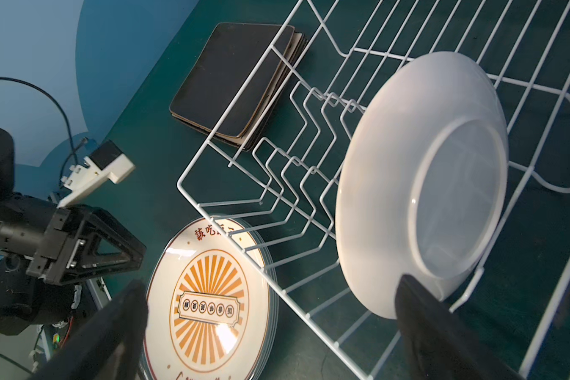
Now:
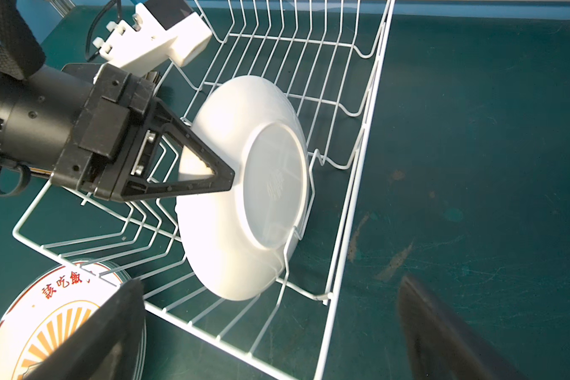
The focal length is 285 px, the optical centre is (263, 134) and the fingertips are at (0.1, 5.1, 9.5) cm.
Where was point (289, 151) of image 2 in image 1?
[477, 154]
